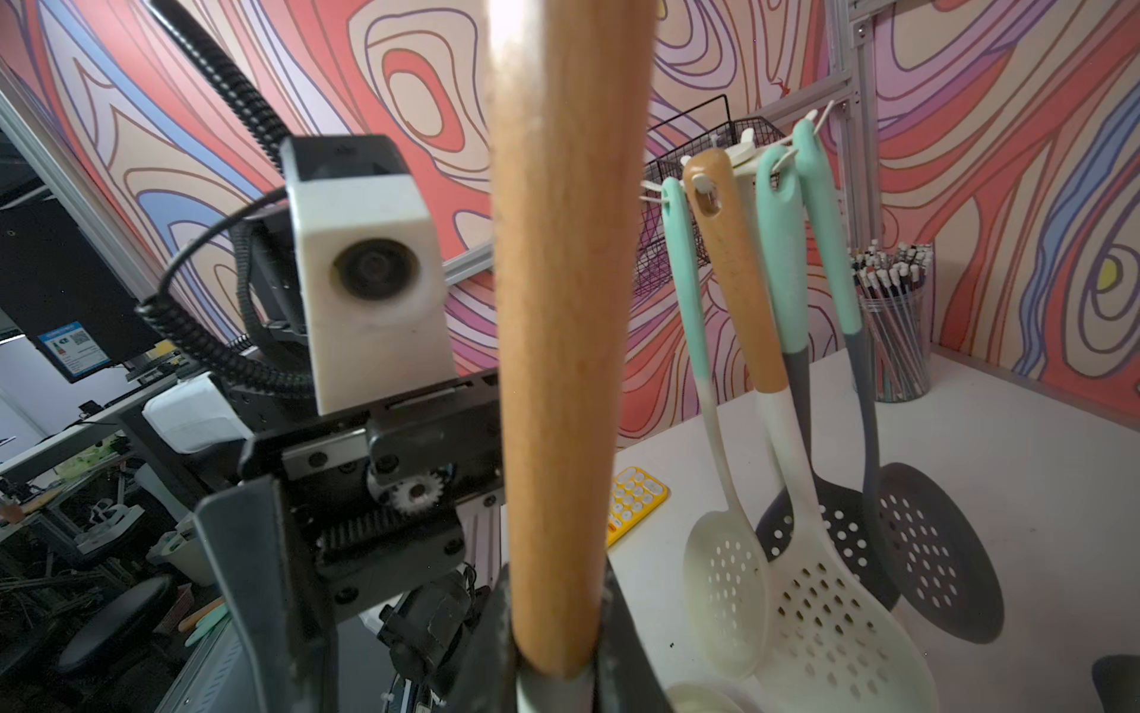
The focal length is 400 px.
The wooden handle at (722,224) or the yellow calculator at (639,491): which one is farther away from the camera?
Of the wooden handle at (722,224) and the yellow calculator at (639,491), the camera is farther from the yellow calculator.
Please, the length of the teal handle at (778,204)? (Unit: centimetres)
The object referred to as the teal handle at (778,204) is roughly 10.2 centimeters long.
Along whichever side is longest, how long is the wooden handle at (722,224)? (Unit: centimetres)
In real life, the wooden handle at (722,224) is about 12.5 centimeters long.
